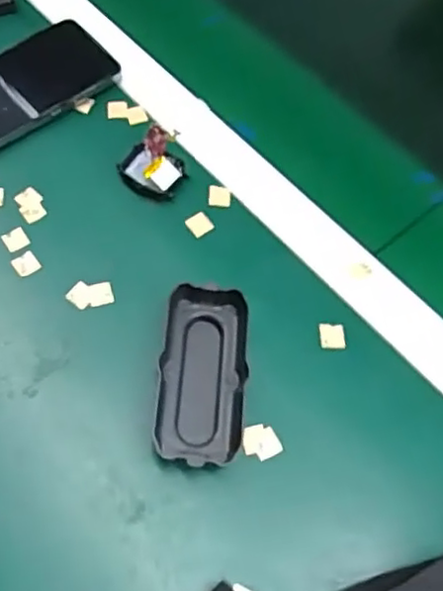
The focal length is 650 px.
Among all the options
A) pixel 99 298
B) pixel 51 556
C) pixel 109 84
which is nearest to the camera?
pixel 51 556

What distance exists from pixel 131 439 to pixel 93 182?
0.633 feet

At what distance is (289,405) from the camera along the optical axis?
42.2 centimetres

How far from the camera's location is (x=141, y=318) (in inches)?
16.88

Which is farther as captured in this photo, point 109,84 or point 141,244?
point 109,84

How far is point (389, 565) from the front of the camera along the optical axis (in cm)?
38.6

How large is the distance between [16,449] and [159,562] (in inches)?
4.10

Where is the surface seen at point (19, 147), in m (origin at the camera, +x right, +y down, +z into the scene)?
(-0.155, -0.114, 0.478)

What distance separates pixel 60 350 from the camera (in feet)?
1.359

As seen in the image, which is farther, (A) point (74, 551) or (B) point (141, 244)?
(B) point (141, 244)

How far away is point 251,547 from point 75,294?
0.189 m

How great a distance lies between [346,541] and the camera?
391 mm

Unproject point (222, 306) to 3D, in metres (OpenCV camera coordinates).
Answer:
(0.000, 0.007, 0.432)

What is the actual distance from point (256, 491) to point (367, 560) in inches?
2.71

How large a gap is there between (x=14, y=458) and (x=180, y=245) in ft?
0.598

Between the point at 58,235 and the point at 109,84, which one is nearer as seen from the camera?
the point at 58,235

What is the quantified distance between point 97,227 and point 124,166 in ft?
0.172

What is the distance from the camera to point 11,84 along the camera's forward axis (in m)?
0.494

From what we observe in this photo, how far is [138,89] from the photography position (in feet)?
1.764

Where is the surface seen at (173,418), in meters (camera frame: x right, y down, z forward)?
(-0.030, 0.074, 0.402)

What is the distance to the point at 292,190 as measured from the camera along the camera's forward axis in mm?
494

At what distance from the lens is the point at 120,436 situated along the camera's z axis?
1.280ft

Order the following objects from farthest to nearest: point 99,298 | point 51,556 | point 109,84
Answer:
point 109,84 > point 99,298 > point 51,556
